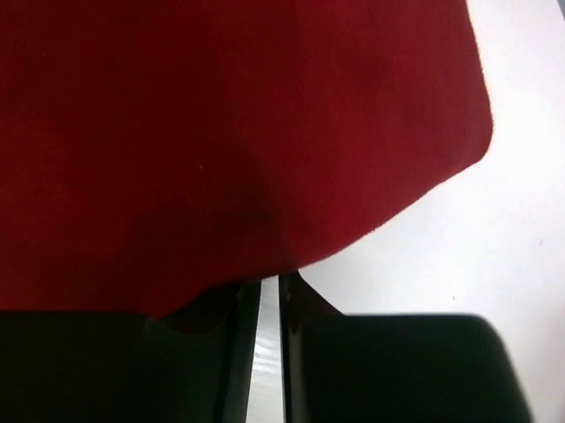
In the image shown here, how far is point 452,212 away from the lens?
0.209 metres

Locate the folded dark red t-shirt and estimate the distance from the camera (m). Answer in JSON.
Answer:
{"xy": [221, 132], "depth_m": 0.110}

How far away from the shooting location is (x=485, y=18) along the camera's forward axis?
17.3cm

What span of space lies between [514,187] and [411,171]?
135 millimetres

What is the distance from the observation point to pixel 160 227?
0.114 metres

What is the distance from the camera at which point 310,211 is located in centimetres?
12.5

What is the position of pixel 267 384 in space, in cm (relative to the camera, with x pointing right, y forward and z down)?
(-0.8, 18.0, 8.9)

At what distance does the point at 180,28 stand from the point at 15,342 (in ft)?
0.308

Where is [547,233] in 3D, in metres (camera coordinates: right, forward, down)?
(0.216, 0.280, 0.015)

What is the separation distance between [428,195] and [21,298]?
0.188 m

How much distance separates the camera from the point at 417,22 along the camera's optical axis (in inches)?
5.25

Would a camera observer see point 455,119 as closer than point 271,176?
No

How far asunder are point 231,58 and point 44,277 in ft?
0.289

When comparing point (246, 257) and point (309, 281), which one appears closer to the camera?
point (246, 257)

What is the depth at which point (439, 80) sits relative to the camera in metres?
0.146

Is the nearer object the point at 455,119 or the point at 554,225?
the point at 455,119

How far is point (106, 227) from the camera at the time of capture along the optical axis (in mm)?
109

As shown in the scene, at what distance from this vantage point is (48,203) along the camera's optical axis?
102 millimetres
